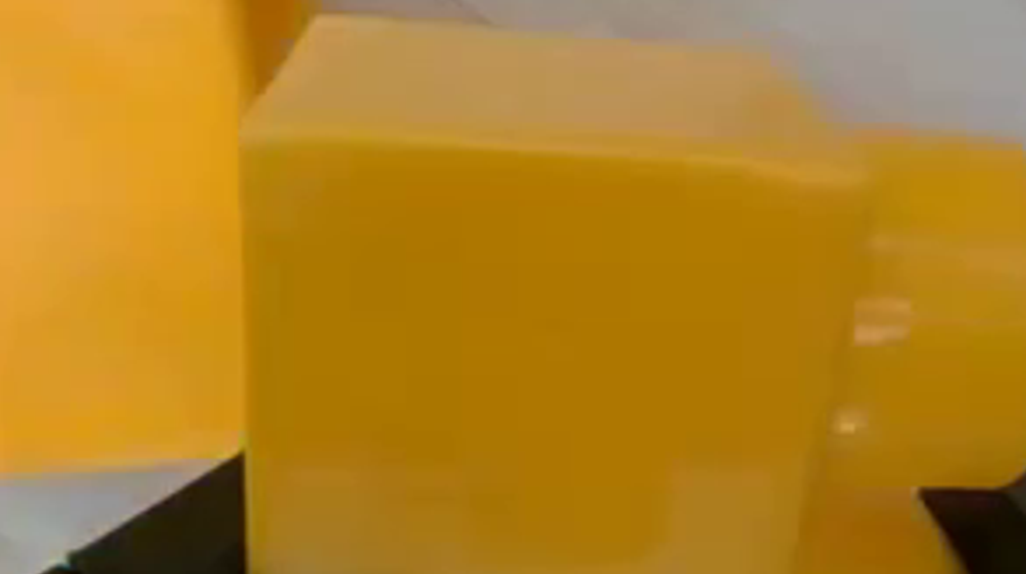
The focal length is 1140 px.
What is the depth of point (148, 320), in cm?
13.5
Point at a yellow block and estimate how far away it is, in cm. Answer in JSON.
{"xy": [562, 211], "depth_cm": 6.7}
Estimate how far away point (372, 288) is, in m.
0.07
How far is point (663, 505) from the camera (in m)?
0.07
